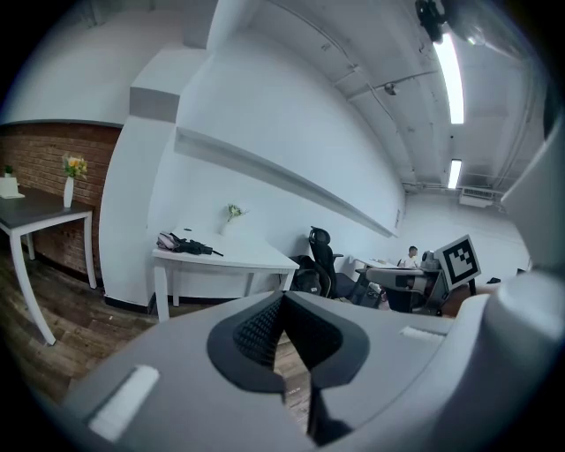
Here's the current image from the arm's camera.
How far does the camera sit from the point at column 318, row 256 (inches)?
~56.6 inches
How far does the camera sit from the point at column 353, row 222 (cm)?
~215.1 centimeters
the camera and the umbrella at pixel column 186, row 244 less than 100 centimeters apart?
Yep
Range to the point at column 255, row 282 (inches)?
~52.1 inches
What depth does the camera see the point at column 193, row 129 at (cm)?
~72.7 centimeters
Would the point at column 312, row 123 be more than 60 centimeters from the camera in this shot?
Yep
